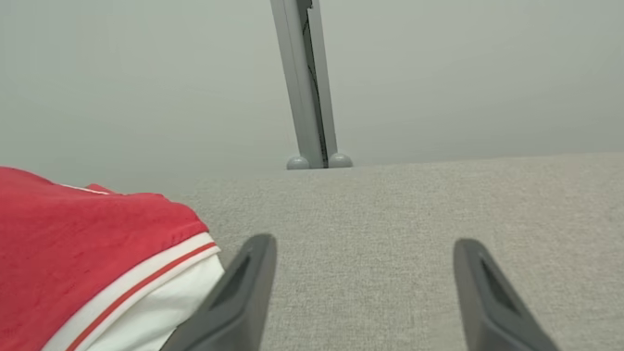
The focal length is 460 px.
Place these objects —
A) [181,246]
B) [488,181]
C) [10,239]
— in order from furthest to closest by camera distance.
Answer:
[488,181], [181,246], [10,239]

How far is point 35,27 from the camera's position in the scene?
746 mm

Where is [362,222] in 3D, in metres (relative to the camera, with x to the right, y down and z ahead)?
(0.039, 0.036, 0.352)

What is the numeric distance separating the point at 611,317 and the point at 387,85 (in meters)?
0.510

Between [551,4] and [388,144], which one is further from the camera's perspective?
[388,144]

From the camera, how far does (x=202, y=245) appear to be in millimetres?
295

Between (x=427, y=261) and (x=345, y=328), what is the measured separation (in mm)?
78

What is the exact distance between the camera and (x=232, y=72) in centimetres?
72.3

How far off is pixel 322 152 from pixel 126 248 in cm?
53.4

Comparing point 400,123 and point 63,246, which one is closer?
point 63,246

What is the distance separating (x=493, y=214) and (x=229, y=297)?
294 millimetres

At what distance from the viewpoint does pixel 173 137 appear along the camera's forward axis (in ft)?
2.605

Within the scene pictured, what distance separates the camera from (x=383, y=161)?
75.2cm

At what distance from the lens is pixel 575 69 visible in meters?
0.623

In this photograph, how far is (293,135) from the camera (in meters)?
0.758

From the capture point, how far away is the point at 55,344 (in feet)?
0.778

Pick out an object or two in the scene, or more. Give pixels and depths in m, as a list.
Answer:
- garment (19,302): 0.234 m

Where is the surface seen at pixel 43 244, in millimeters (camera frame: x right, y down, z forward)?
(-137, 36, 247)
